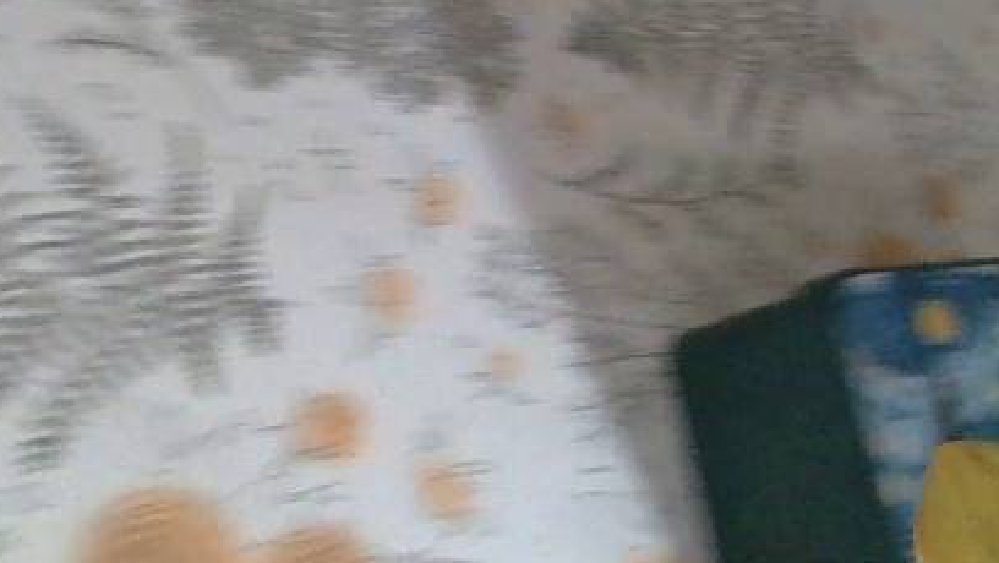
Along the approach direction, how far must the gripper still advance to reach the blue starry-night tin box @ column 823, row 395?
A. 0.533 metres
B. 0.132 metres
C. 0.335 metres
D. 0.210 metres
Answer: B
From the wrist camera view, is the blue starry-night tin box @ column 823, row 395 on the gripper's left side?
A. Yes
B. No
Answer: B
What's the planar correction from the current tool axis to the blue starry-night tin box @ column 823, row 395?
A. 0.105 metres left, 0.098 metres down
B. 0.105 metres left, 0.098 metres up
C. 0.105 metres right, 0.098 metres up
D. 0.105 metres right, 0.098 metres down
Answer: D
